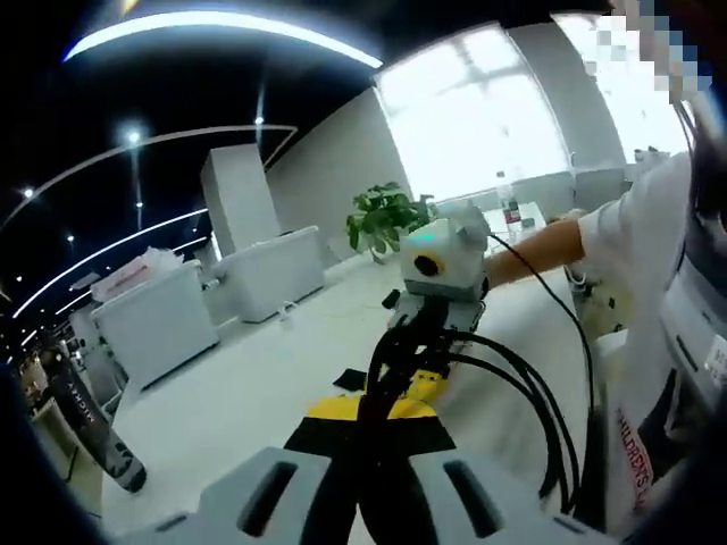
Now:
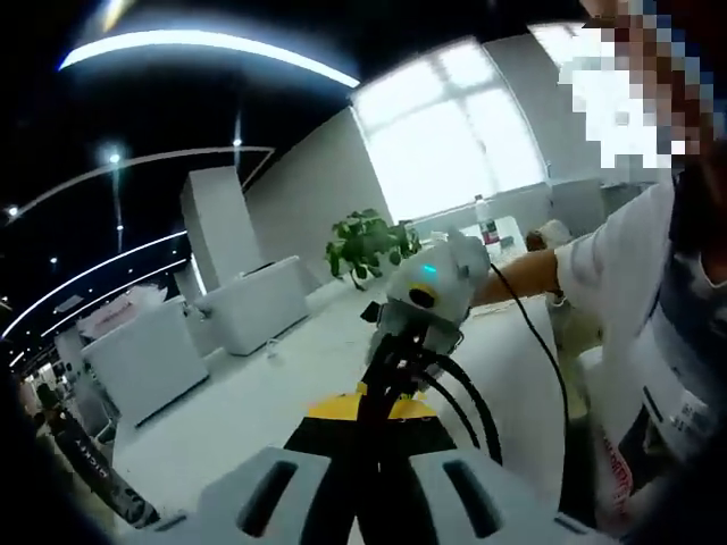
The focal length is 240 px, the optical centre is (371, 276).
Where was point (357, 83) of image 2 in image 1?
[380, 64]
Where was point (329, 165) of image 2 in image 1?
[352, 144]
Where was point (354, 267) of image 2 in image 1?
[374, 241]
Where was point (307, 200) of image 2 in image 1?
[329, 178]
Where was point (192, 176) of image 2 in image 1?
[213, 154]
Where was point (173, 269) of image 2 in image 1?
[193, 247]
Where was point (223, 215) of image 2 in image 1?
[244, 191]
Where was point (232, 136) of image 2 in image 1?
[254, 115]
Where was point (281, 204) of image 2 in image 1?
[302, 183]
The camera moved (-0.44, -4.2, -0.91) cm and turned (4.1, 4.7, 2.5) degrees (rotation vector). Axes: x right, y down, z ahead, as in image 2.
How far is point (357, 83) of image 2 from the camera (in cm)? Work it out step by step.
Same point in image 1: (380, 64)
Lens distortion: too large to triangulate
Depth by eye ≈ 199.8 cm
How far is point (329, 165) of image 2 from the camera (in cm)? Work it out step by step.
Same point in image 1: (352, 144)
Lens distortion: too large to triangulate
Depth by eye ≈ 290.2 cm
